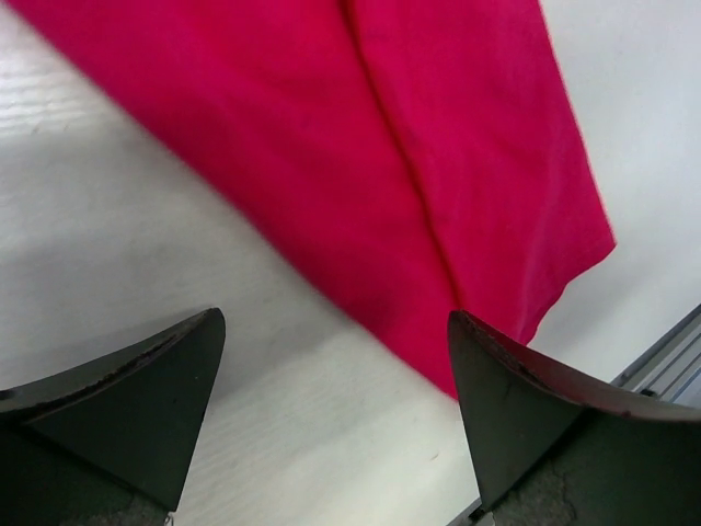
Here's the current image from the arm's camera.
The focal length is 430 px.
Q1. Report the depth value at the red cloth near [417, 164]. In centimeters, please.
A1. 18.5 centimeters

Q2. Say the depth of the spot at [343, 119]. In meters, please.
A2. 0.164 meters

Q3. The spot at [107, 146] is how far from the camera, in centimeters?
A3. 12.5 centimeters

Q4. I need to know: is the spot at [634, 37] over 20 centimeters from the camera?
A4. yes

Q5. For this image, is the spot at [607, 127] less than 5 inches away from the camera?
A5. no

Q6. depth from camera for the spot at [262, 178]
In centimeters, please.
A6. 14.9 centimeters

